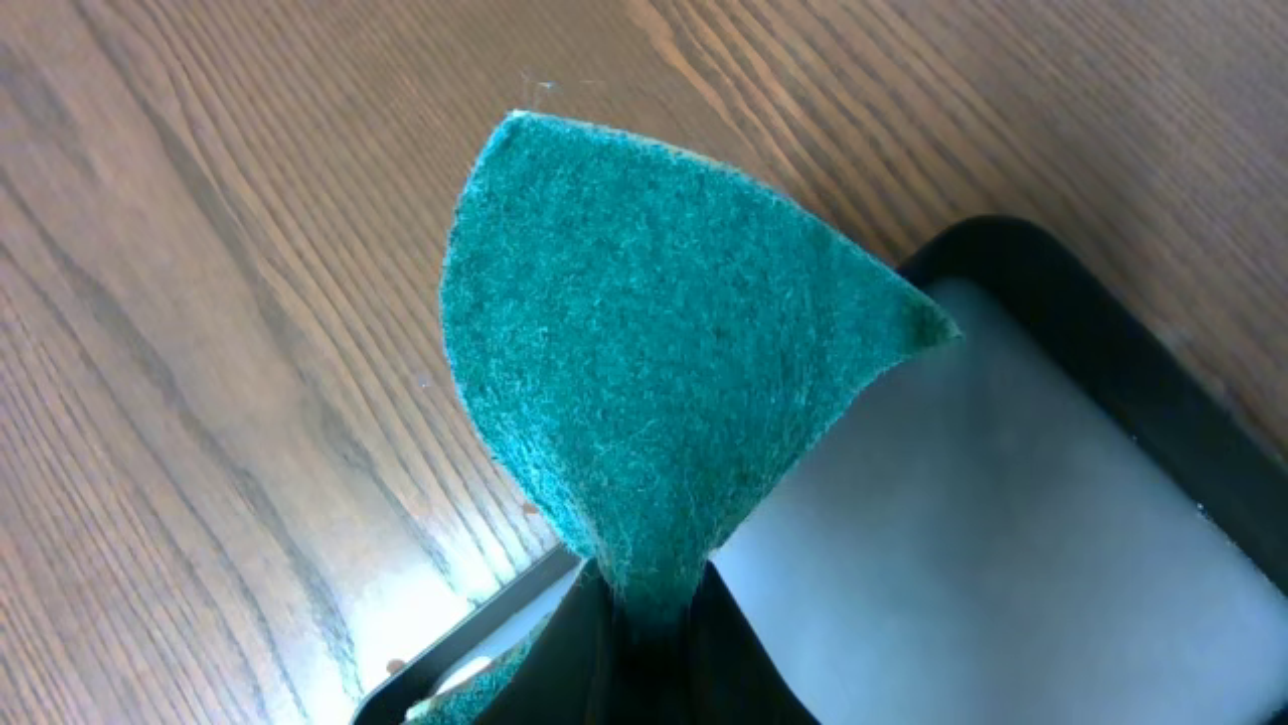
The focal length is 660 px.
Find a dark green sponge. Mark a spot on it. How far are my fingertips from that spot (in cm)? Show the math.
Where the fingertips would meet: pixel (642, 595), depth: about 9.5 cm
Dark green sponge: pixel (673, 321), depth: about 8.3 cm
Ahead = object depth - fingertip depth = 8.3 - 9.5 = -1.2 cm
Right of the fingertips: about 0.4 cm
Down from the fingertips: about -3.9 cm
Total distance = sqrt(ahead^2 + right^2 + down^2) = sqrt((-1.2)^2 + 0.4^2 + (-3.9)^2) = 4.1 cm
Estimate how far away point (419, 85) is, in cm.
26.5
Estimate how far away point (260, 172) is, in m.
0.265
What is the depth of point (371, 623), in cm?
23.3
